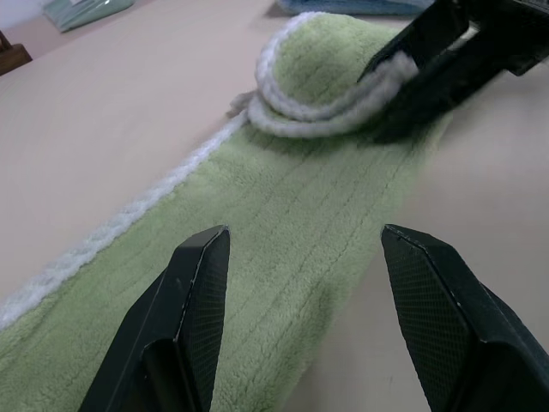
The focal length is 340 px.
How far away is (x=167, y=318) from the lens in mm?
61

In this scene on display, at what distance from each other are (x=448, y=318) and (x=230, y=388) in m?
0.078

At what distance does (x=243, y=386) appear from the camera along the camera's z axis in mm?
113

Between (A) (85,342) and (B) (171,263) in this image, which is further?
(A) (85,342)

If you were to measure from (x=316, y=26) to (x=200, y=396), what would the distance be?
0.215 m

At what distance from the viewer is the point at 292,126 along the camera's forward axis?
0.645ft

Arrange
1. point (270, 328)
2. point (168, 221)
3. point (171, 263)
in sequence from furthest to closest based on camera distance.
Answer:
point (168, 221) → point (270, 328) → point (171, 263)

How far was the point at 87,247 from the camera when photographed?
17.1 centimetres

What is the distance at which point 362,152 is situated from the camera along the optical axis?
186 mm

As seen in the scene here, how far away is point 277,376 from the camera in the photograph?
0.115 m

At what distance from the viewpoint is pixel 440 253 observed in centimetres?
7.5

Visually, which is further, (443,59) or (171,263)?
(443,59)

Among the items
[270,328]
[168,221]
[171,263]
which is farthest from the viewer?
[168,221]

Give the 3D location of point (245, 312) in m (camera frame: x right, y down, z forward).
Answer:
(-0.011, 0.042, 0.133)

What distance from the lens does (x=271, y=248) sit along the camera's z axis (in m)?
0.153

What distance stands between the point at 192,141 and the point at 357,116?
0.107 m

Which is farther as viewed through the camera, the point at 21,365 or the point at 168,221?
the point at 168,221

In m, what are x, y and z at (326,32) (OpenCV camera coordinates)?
(0.032, -0.110, 0.210)

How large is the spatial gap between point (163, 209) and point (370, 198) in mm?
108

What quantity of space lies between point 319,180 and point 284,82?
0.073 meters

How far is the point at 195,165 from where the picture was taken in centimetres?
20.4

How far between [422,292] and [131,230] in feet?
0.479

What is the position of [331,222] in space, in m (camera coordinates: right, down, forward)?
(0.026, 0.007, 0.158)
